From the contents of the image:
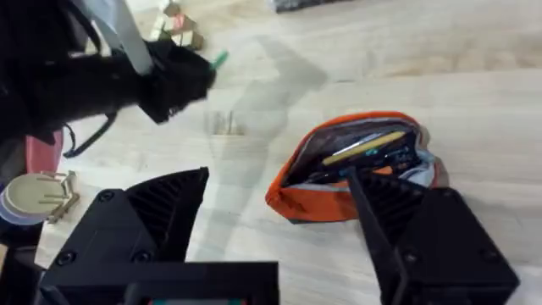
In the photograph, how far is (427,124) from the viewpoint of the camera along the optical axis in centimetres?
41.0

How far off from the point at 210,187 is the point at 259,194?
4.24 inches

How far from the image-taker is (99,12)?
0.29 m

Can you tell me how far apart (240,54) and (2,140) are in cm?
41.5

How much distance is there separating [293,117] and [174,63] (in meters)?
0.22

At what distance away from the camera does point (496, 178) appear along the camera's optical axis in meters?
0.36

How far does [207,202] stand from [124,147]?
0.29m

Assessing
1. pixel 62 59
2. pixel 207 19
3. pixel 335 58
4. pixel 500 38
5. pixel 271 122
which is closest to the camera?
pixel 62 59

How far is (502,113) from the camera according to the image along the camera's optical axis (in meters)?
0.37

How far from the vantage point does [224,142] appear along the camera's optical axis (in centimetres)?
57.6

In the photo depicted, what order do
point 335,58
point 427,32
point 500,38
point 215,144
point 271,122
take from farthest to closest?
point 215,144 → point 271,122 → point 335,58 → point 427,32 → point 500,38

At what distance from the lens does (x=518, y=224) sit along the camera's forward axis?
34.5 centimetres

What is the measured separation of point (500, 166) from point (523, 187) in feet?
0.10

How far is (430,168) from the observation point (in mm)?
344

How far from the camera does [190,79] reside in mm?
361

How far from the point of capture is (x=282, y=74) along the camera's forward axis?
0.54 meters

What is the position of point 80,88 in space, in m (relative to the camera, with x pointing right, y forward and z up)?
(-0.186, 0.296, 0.057)

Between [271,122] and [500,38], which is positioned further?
[271,122]

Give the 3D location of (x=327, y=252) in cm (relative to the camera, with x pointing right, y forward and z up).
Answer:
(7.5, 44.5, -14.9)

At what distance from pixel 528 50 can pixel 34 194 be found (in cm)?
97.6

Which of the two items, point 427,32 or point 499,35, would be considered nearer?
point 499,35

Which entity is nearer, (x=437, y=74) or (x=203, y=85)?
(x=203, y=85)

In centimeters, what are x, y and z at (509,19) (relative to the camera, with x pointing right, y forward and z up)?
(29.2, 38.5, 16.1)
